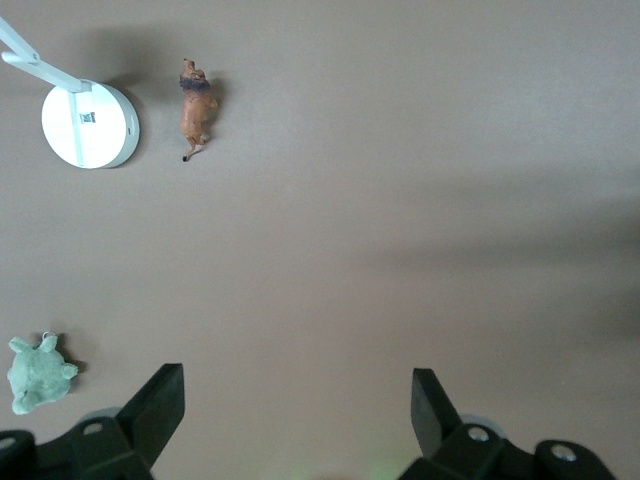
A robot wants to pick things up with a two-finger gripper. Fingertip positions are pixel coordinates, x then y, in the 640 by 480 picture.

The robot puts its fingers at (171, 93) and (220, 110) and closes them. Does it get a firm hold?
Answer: Yes

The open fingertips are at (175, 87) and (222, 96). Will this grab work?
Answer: Yes

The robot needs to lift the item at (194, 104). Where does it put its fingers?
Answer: [[178, 103], [212, 112]]

